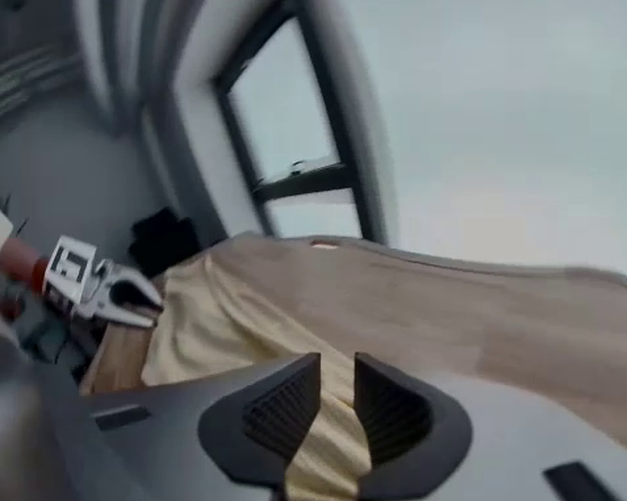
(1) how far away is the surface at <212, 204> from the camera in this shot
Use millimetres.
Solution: 1296 mm
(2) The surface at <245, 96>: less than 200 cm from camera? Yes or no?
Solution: yes
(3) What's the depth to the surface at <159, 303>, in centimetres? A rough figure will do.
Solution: 30 cm
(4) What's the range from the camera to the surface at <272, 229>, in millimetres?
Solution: 1501 mm
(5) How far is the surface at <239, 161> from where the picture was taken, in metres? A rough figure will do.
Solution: 1.29 m
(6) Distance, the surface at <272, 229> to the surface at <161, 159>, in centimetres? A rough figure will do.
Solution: 120 cm
